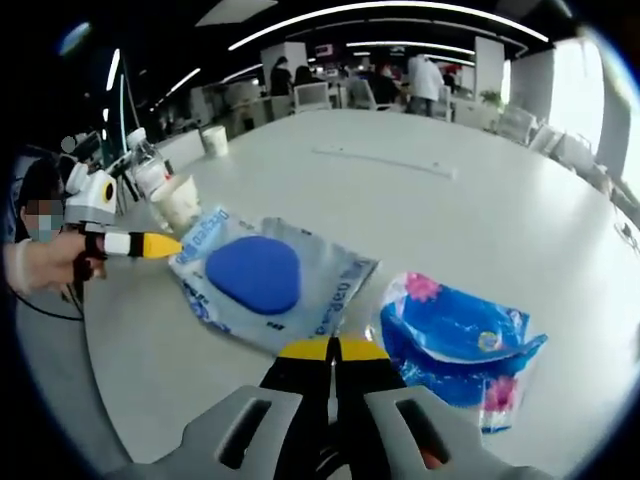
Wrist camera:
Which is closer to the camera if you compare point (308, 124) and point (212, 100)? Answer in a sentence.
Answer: Out of point (308, 124) and point (212, 100), closest to the camera is point (308, 124).
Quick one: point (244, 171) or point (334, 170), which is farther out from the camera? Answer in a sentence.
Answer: Checking point (334, 170) against point (244, 171), the farther from the camera turns out to be point (244, 171).
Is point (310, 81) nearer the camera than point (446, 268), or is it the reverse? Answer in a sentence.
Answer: Between point (310, 81) and point (446, 268), the one closer to the camera is point (446, 268).
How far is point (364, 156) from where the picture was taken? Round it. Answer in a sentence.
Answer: Along the camera's viewing axis, point (364, 156) is 39 cm out.
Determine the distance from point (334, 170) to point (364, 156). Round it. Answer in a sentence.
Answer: The straight-line distance between point (334, 170) and point (364, 156) is 8 cm.
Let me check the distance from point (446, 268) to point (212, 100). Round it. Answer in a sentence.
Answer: As the crow flies, point (446, 268) to point (212, 100) is 526 cm.
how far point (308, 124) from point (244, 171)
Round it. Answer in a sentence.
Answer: A string stretched from point (308, 124) to point (244, 171) would measure 40 cm.
